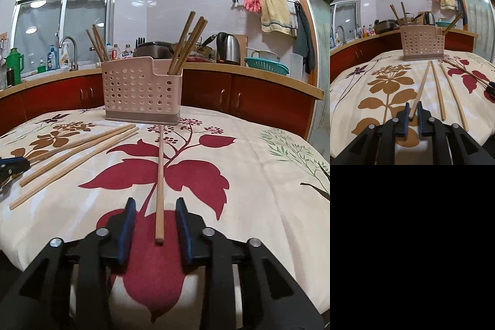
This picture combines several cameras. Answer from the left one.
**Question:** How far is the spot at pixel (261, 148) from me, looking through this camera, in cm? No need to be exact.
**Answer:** It's 25cm away.

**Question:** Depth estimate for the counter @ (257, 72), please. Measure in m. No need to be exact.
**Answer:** I'd estimate 0.47m.

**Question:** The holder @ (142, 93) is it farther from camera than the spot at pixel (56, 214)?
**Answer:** Yes.

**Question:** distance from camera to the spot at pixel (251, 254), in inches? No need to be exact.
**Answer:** 2in from the camera.

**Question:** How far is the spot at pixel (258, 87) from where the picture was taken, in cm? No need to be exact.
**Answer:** Looks like 50cm.

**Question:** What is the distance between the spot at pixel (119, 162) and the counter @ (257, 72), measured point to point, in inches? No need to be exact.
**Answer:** Estimated: 25in.

